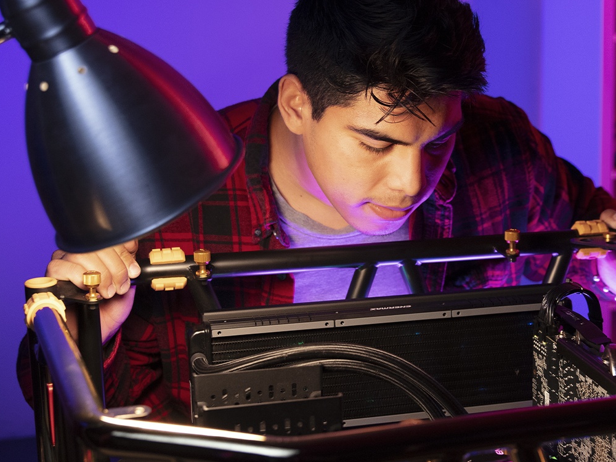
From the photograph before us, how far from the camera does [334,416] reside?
772 mm

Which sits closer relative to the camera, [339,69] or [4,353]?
[339,69]

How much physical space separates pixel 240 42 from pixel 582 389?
68.6 inches

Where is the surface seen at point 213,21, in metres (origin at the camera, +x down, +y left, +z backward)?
(-0.55, 0.25, -2.30)

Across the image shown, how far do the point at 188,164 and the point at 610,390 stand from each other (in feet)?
1.35

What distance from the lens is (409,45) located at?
3.61 ft

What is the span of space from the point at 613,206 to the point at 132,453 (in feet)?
3.95

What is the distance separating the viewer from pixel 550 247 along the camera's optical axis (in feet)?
3.59

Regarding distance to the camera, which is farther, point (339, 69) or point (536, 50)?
point (536, 50)

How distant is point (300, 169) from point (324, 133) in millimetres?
286

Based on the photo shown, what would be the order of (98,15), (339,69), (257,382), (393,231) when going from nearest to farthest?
1. (257,382)
2. (339,69)
3. (393,231)
4. (98,15)

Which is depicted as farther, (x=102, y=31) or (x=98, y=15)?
(x=98, y=15)

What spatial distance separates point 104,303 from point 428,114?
456 millimetres

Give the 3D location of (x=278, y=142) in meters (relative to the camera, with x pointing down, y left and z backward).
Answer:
(-0.16, 0.05, -1.55)

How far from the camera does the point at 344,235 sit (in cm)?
153

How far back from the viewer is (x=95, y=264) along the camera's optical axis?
3.05 feet

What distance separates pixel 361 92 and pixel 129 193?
710mm

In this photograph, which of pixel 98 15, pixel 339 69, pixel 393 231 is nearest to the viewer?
pixel 339 69

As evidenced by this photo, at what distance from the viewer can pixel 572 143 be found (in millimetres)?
2227

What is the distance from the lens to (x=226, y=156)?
49 cm

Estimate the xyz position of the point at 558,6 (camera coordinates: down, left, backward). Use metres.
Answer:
(-0.57, -0.64, -2.21)

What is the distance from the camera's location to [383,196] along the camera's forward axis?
1128 mm

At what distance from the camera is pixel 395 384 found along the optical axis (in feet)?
2.64
